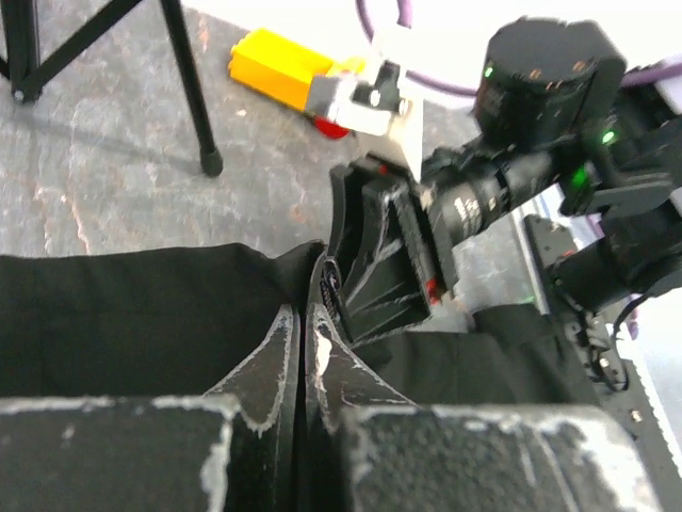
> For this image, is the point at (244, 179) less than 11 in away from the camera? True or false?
False.
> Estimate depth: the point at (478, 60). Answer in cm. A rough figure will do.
63 cm.
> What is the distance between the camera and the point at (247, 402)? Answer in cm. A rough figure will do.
7 cm.
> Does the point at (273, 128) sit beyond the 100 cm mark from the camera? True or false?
False.
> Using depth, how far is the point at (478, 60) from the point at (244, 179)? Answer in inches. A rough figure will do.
16 in.
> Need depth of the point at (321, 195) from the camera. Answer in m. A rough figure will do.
0.43 m.
